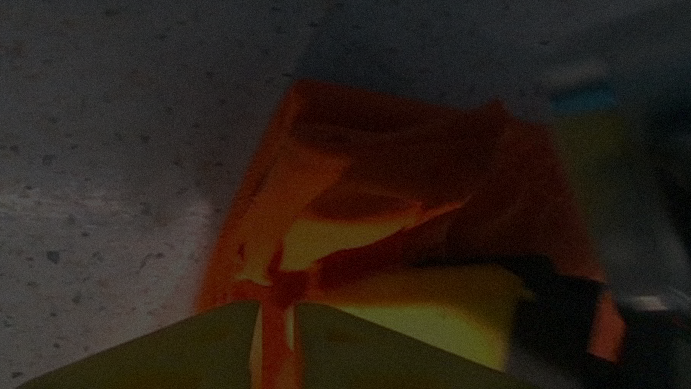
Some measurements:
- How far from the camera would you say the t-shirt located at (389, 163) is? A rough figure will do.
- 6 in.
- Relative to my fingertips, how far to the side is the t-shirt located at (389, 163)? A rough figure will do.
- Right: 1 in.
